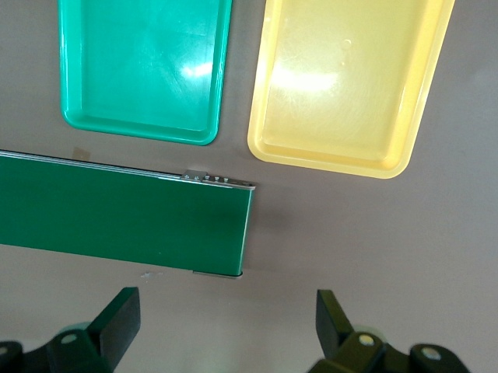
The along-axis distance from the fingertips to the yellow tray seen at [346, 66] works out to 334mm.
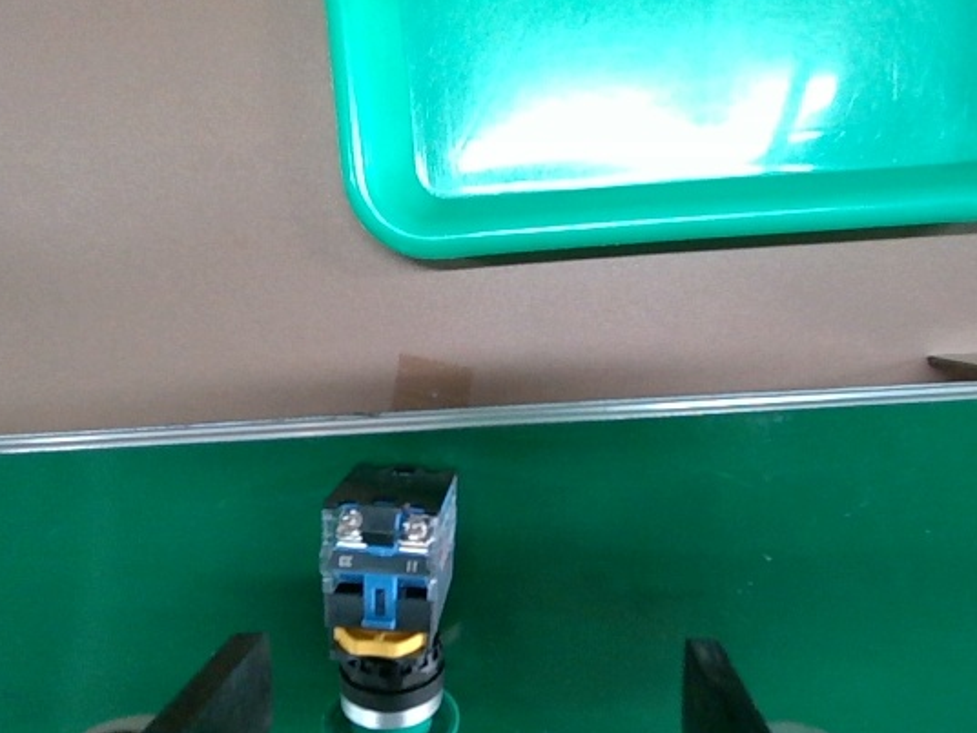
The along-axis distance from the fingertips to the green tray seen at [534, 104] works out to 106mm.
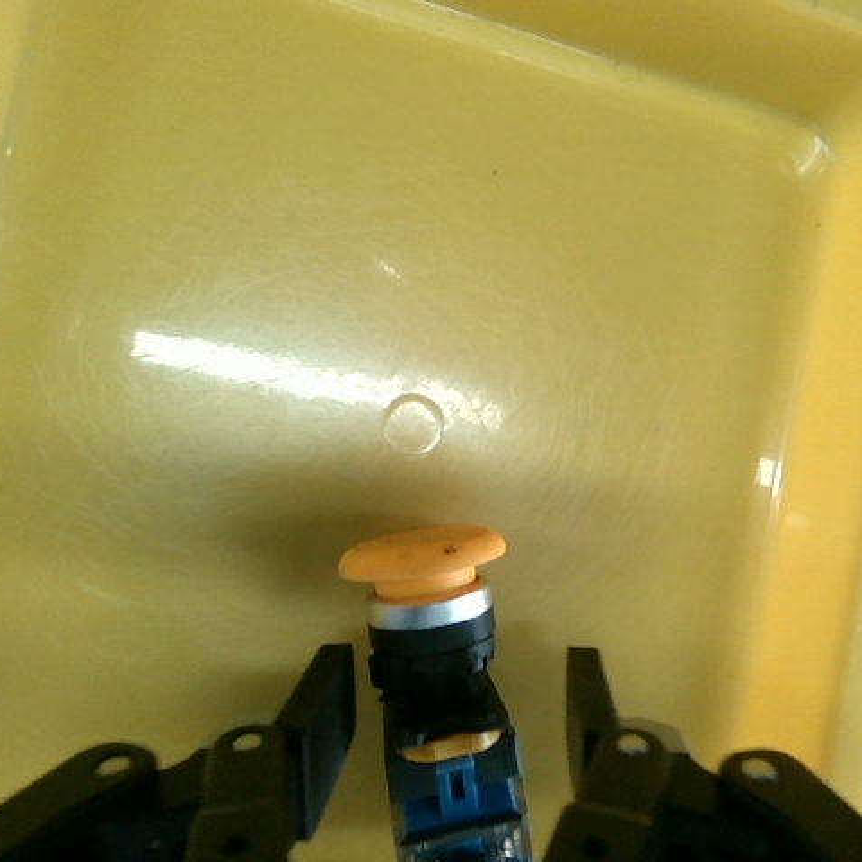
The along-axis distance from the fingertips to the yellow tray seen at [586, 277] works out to 40mm.
